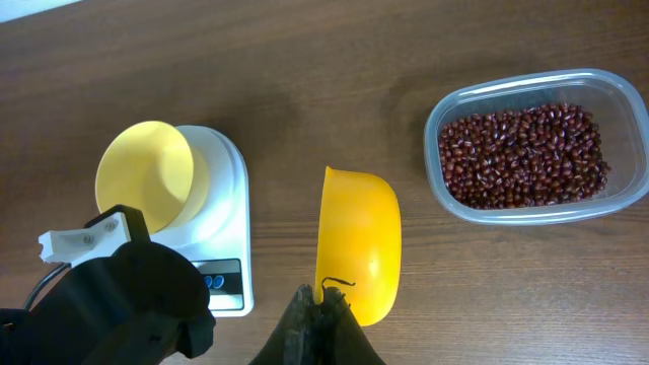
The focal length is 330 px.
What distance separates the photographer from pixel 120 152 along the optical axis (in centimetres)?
35.4

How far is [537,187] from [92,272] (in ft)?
1.052

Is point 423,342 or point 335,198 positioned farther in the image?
point 423,342

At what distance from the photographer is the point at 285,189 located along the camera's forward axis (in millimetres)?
383

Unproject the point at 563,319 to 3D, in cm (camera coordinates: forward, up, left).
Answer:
(29.6, -12.5, -21.9)

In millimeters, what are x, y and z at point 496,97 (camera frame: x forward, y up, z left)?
(286, 74, -153)

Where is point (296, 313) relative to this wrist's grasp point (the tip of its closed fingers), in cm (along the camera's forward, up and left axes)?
(-2.1, 0.5, 0.5)

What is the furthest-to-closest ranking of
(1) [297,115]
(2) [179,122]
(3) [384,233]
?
(2) [179,122]
(1) [297,115]
(3) [384,233]

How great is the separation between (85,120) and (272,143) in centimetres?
30.1

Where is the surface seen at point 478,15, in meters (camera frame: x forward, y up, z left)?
(0.370, 0.188, -0.177)

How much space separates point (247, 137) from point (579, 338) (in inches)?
15.49

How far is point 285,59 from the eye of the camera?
0.418 m

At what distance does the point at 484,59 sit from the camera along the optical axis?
358 millimetres

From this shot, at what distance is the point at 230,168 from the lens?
366 millimetres

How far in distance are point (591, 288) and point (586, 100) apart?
168 millimetres

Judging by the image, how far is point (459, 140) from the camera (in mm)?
300

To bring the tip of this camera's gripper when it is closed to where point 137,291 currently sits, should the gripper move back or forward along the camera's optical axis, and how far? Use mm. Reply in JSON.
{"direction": "forward", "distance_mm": 56}

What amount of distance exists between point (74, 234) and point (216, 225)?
5.09 inches

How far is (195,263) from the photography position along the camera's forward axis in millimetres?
367

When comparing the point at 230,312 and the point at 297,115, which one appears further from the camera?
the point at 297,115

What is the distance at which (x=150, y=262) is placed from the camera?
173 millimetres

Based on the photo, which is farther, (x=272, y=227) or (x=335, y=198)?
(x=272, y=227)

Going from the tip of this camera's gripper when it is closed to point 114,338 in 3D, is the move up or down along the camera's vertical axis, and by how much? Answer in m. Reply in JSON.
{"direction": "down", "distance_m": 0.033}

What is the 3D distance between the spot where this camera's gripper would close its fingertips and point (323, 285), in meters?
0.012

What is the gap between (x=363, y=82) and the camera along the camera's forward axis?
1.269 feet

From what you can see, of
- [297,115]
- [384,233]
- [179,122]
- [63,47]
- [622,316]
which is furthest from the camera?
[63,47]

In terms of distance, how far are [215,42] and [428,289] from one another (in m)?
0.410
